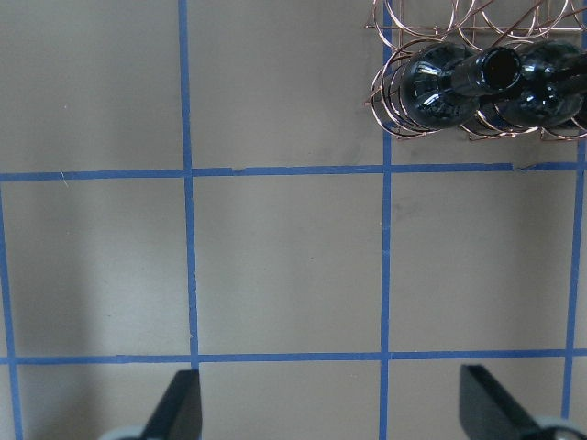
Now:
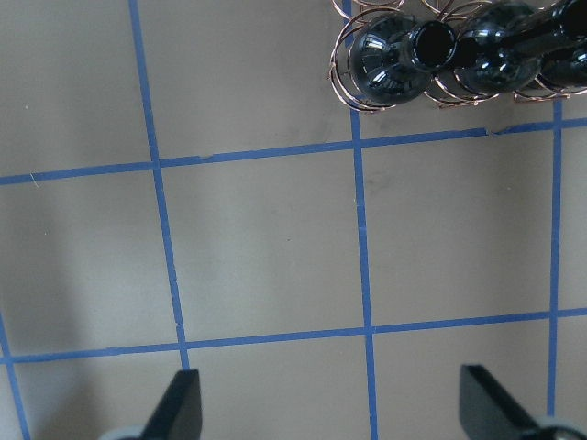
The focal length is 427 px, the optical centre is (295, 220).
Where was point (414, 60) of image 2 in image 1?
[479, 82]
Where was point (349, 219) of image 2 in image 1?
[374, 242]
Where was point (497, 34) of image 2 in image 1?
[546, 70]
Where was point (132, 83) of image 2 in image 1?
[173, 93]
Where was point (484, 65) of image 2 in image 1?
[529, 98]
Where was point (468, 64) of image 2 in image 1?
[514, 96]
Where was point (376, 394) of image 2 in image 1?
[387, 423]
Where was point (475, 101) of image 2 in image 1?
[512, 133]
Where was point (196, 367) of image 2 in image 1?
[206, 382]
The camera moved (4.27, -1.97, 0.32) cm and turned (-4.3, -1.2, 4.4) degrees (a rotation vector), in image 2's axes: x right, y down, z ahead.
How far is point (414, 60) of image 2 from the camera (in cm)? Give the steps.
In image 1: (479, 82)
Lens distortion: small
Without the rotation = (479, 82) rotated by (4.3, 1.2, -4.4) degrees = (482, 29)
Disparity in x = 482 - 414 = 68 px
Pixels from centre = 482 - 295 = 187 px
Depth = (focal length * move right - pixels from centre * move ahead) / disparity = (427 * 4.27 - 187 * 0.32) / 68 = (1823.29 - 59.84) / 68 = 1763.45 / 68 = 25.9 cm
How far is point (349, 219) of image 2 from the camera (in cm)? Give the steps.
In image 1: (374, 242)
Lens distortion: small
Without the rotation = (374, 242) rotated by (4.3, 1.2, -4.4) degrees = (383, 203)
Disparity in x = 383 - 349 = 34 px
Pixels from centre = 383 - 295 = 88 px
Depth = (focal length * move right - pixels from centre * move ahead) / disparity = (427 * 4.27 - 88 * 0.32) / 34 = (1823.29 - 28.16) / 34 = 1795.13 / 34 = 52.8 cm
